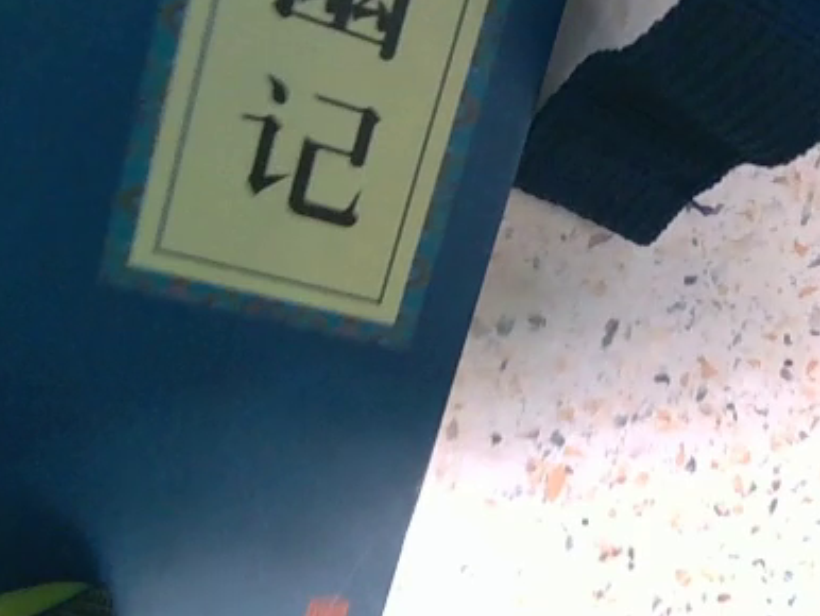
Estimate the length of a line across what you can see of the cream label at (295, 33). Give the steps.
True size ≈ 3.0 cm
Edge pixels: (185, 7), (466, 74)
Size in pixels = √((466 − 185)² + (74 − 7)²) = 289 px
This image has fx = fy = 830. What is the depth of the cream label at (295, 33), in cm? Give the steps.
Depth = focal length × true size / size in pixels = 830 × 3.0 / 289 = 8.6 cm
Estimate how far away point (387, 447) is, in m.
0.10
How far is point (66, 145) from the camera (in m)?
0.08
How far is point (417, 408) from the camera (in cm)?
10.3
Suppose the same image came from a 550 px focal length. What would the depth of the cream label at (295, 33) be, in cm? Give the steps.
Depth = focal length × true size / size in pixels = 550 × 3.0 / 289 = 5.7 cm
